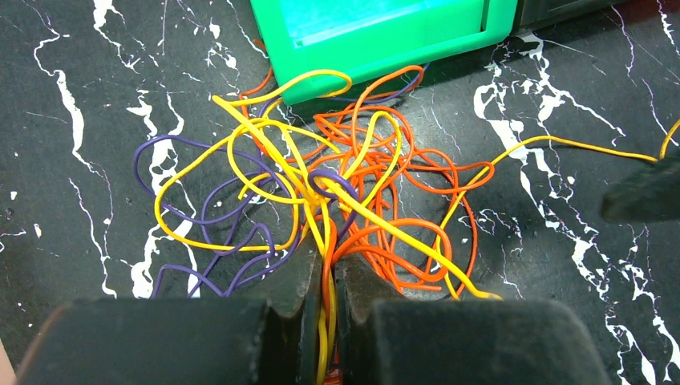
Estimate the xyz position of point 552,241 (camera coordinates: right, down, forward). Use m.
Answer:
(0.123, 0.025, 0.192)

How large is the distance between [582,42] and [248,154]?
209mm

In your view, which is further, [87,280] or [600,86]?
[600,86]

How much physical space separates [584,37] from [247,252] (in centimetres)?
23.6

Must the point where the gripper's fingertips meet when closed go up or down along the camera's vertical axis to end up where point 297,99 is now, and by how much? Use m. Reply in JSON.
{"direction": "up", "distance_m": 0.064}

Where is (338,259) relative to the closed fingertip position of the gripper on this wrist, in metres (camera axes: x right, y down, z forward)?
(0.004, 0.002, -0.039)

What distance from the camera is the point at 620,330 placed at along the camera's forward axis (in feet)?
0.617

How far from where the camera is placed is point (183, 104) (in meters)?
0.195

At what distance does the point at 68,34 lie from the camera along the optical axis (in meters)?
0.198

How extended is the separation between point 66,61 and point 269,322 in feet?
0.763

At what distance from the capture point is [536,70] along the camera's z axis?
0.203 meters

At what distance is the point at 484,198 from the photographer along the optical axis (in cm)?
19.4

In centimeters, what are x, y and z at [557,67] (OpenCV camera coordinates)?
(13.3, -7.6, 20.4)

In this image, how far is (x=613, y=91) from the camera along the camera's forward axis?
8.00 inches

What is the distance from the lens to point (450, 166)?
19.3cm

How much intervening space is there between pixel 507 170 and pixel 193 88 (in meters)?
0.184

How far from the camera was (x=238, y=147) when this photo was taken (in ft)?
0.633

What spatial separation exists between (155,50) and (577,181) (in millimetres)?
254

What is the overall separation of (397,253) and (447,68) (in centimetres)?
11.1

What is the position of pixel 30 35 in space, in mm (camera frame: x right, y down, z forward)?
(-175, -92, 197)

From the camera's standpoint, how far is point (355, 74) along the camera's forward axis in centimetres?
16.4

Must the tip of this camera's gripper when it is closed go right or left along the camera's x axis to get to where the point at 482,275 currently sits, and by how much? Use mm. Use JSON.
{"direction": "right", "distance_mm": 84}

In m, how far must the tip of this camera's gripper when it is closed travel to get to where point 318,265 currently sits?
0.044
